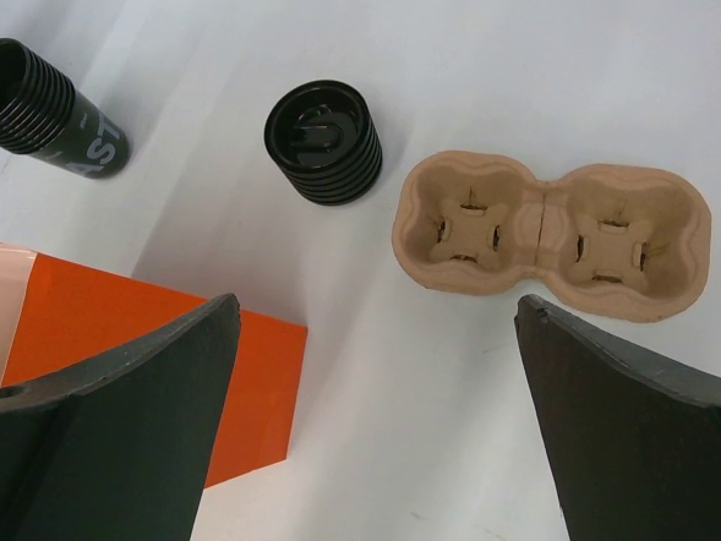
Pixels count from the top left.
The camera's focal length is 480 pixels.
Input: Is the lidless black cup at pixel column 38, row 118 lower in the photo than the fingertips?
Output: no
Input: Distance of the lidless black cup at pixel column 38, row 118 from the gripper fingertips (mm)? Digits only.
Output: 419
